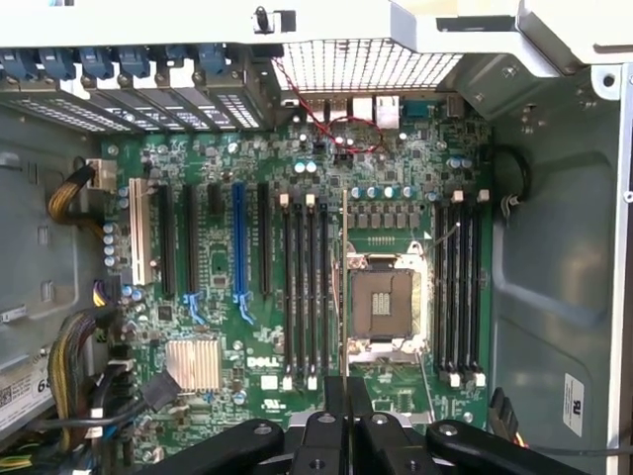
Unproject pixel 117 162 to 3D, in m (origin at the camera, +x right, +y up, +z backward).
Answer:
(-0.168, 0.067, -0.327)

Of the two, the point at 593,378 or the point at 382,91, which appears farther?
the point at 382,91

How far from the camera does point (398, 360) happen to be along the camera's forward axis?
12.66 inches

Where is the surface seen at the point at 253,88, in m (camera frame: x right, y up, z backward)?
(-0.038, 0.093, -0.235)

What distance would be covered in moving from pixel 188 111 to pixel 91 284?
167 millimetres

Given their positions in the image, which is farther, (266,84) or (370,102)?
(370,102)

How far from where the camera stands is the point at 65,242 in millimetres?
291

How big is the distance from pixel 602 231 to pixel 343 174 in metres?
0.185

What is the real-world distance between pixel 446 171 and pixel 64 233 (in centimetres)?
30.3

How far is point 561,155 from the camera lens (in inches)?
8.98

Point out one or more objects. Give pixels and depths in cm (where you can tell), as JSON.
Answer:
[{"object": "ram", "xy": [344, 277]}, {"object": "CPU socket", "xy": [382, 303], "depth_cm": 32.8}]

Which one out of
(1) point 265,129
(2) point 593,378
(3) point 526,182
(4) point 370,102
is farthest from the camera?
(1) point 265,129

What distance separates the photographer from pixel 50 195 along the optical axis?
277 millimetres

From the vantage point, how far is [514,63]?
19.2cm

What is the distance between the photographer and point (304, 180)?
32.5 centimetres

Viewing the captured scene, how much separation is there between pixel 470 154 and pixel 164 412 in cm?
34.2

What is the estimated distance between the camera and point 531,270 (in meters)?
0.270

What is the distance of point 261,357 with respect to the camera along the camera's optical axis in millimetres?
334
